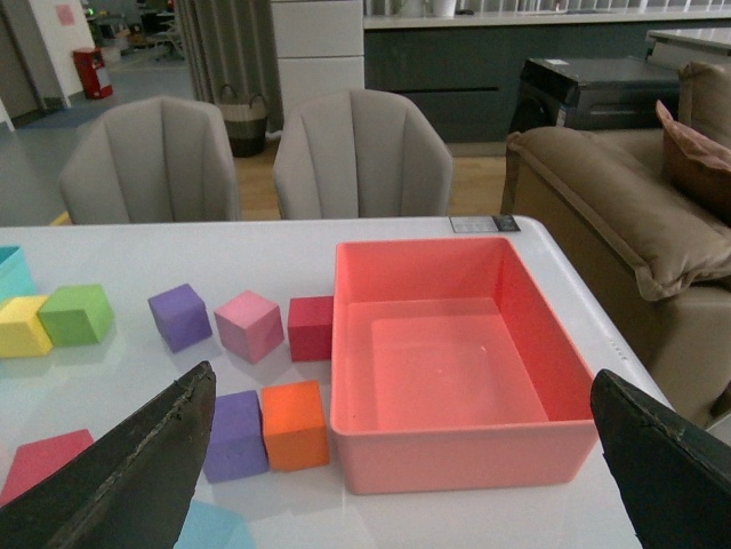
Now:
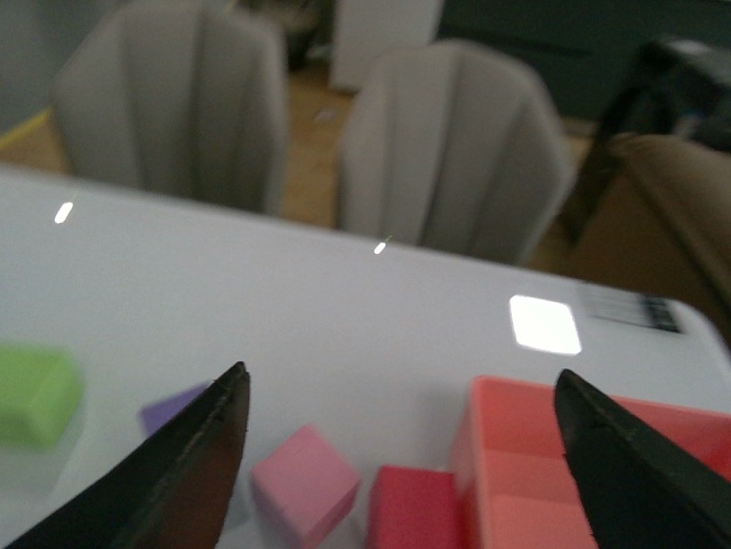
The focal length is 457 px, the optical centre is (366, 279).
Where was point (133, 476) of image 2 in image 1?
on the gripper
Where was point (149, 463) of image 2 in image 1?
on the gripper
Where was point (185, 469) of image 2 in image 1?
on the gripper
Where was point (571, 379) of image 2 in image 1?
on the gripper
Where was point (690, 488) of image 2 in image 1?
on the gripper
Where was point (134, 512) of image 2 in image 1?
on the gripper
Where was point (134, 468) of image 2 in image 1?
on the gripper
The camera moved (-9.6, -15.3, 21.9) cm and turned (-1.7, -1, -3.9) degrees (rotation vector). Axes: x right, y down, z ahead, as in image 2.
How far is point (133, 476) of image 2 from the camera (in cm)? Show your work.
Match in image 1: it moves with the camera, so can't triangulate
Estimated depth ≈ 6.6 cm
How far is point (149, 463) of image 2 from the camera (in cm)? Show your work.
Match in image 1: it moves with the camera, so can't triangulate
Estimated depth ≈ 6.9 cm
